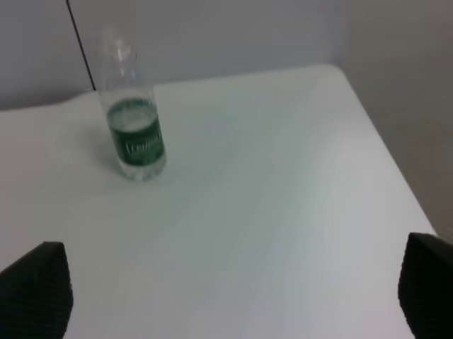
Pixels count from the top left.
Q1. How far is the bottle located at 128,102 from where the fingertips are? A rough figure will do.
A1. roughly 38 cm

